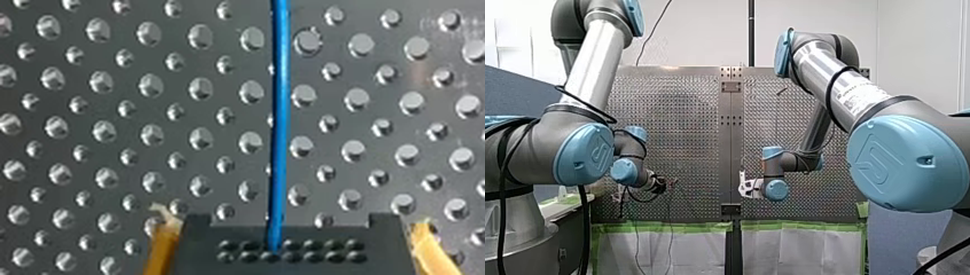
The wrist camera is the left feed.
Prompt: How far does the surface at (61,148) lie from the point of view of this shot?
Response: 0.279 m

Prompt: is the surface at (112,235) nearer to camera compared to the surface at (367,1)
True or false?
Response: False

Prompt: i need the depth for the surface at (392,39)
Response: 0.238 m

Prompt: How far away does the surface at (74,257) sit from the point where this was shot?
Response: 0.293 m

